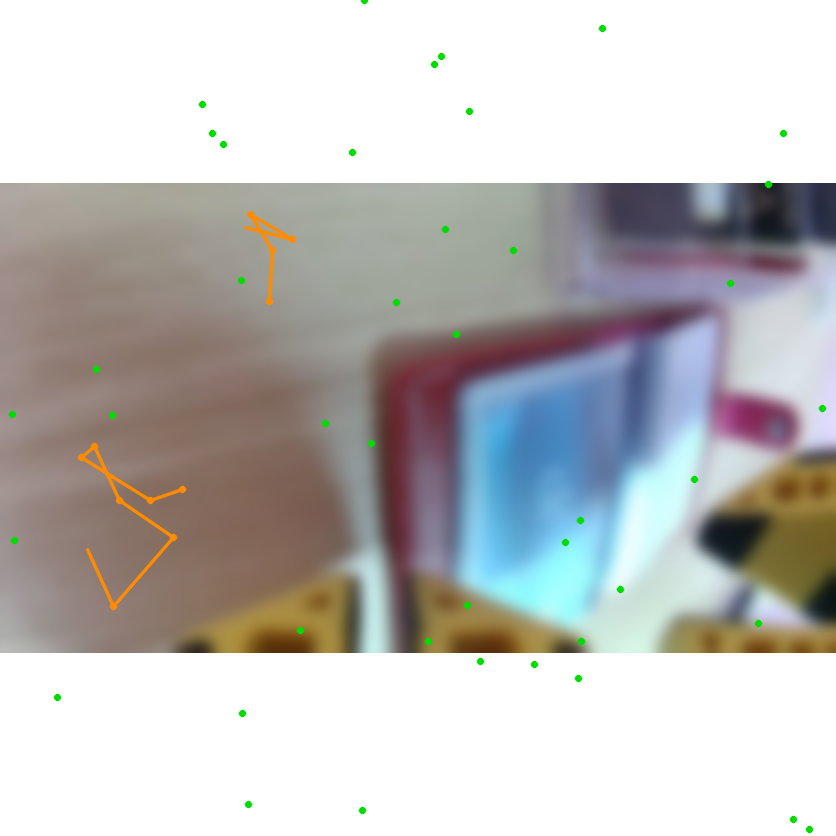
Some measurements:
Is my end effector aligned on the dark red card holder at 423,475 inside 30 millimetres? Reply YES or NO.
YES

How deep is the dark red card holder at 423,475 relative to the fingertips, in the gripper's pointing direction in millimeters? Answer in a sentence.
The forward offset of the dark red card holder at 423,475 from the gripper's fingertips along the gripper's pointing direction is 18 millimetres.

